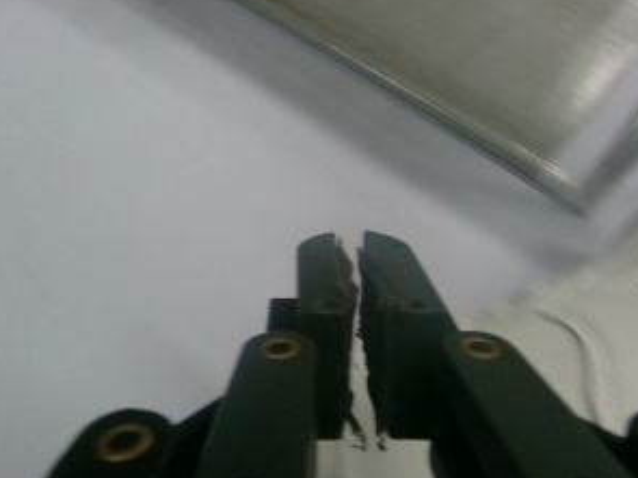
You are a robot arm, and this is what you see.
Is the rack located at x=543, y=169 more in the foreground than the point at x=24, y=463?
No.
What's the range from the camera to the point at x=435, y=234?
244 mm.
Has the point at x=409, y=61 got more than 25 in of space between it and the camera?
No.
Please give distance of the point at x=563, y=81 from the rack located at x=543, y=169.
71 mm.
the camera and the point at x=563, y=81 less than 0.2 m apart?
No.
